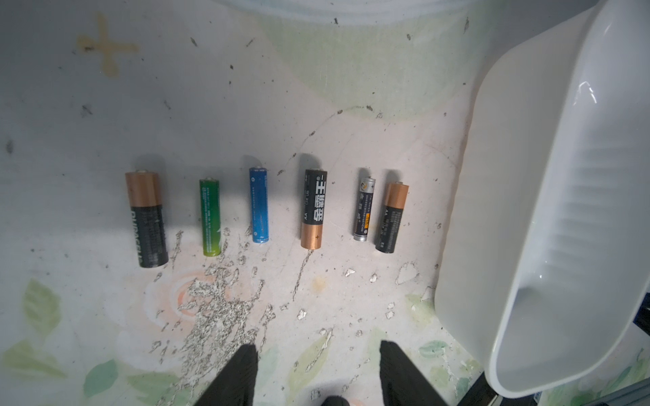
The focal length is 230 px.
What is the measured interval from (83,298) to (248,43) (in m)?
0.165

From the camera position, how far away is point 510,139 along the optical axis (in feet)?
0.454

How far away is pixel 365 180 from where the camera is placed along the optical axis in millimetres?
157

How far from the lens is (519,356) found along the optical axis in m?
0.204

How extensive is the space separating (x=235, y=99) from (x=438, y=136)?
0.144m

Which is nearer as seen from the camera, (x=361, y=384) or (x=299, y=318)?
(x=299, y=318)

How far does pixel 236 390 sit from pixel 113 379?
14.1 cm

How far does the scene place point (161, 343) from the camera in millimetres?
150

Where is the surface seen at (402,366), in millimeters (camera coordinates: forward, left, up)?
(76, -28, -47)

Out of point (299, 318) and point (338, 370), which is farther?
point (338, 370)

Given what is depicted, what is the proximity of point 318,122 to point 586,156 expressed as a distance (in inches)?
10.43

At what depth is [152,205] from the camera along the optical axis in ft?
0.398

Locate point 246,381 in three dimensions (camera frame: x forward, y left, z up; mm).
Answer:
(80, 25, -55)

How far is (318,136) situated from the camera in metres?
0.147

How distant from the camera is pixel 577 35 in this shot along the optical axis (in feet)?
0.362

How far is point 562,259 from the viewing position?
0.723ft

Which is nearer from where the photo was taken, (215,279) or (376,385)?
(215,279)
